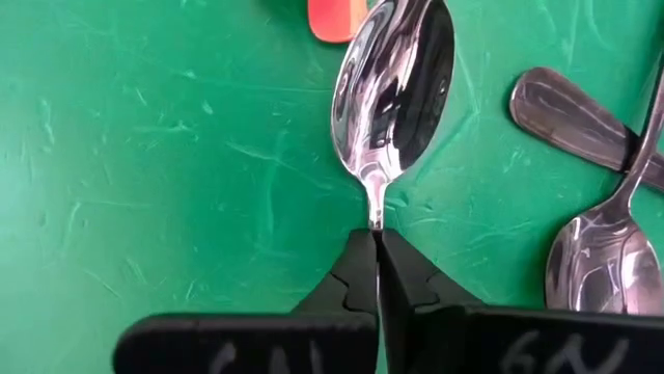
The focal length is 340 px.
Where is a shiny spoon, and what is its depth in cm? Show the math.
Pixel: (558, 114)
Endpoints: (561, 148), (587, 95)
Apparent size = √((587 − 561)² + (148 − 95)²) = 59 px
True size ≈ 1.7 cm
Depth = focal length × true size / apparent size = 340 × 1.7 / 59 = 9.8 cm
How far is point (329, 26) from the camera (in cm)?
9.2
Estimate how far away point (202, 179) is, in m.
0.10
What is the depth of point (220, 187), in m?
0.10
